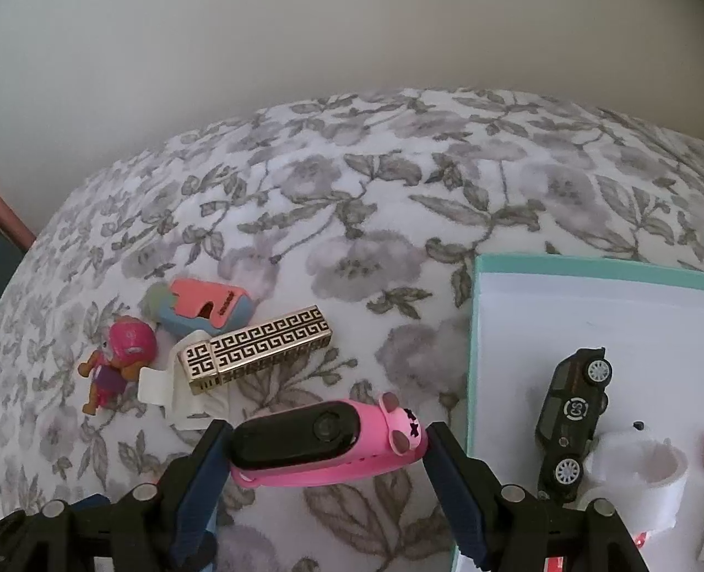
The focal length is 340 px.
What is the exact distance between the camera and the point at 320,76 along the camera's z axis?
409 millimetres

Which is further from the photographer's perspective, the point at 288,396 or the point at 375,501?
the point at 288,396

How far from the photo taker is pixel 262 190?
297 millimetres

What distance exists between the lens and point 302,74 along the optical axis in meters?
0.412

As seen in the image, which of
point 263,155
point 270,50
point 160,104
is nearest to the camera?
point 263,155

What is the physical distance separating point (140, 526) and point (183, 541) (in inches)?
0.47

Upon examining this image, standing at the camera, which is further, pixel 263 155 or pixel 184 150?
pixel 184 150

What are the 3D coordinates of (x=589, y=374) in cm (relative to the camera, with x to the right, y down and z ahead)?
(10.0, 3.2, 11.2)

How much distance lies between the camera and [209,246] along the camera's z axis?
10.62 inches

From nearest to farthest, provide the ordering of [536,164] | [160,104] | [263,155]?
1. [536,164]
2. [263,155]
3. [160,104]

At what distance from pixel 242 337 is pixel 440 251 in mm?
129

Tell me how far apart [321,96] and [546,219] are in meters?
0.347

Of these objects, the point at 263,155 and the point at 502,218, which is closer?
the point at 502,218

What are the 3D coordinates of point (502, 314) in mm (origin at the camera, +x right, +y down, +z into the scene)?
(81, 13, 170)

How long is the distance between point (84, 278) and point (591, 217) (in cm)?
51.3

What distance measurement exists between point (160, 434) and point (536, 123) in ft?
1.373

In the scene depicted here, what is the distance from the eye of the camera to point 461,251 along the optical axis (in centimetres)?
20.5

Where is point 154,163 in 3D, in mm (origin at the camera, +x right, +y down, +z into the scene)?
(-312, -213, 460)

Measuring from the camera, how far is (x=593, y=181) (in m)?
0.213

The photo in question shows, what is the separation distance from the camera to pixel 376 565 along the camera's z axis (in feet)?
0.370

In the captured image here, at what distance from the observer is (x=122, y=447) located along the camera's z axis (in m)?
0.174

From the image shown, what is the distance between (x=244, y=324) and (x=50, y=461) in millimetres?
230

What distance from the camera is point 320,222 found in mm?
249
